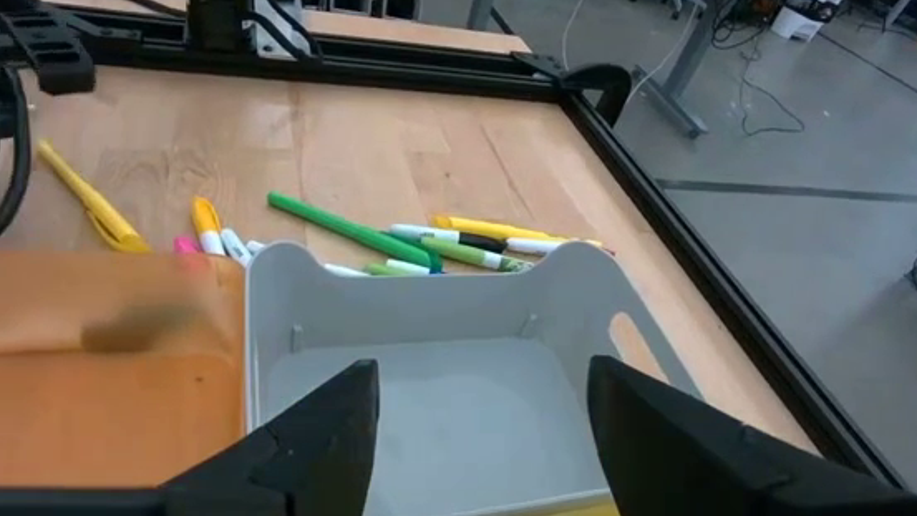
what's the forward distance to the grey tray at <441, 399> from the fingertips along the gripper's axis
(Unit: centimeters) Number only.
16.4

